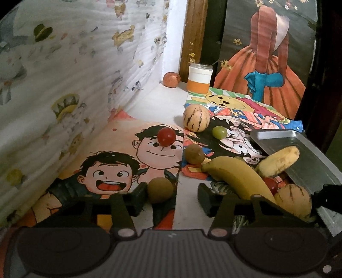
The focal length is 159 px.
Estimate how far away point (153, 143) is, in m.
0.25
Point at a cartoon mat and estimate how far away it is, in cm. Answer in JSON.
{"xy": [107, 171], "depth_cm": 18.4}
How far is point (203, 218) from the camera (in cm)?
14.4
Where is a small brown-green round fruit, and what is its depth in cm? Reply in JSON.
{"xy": [160, 189], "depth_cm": 14.8}
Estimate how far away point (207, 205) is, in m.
0.11
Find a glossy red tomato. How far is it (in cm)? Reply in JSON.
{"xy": [166, 136], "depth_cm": 23.7}
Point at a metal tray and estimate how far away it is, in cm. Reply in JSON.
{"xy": [301, 148], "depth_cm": 29.7}
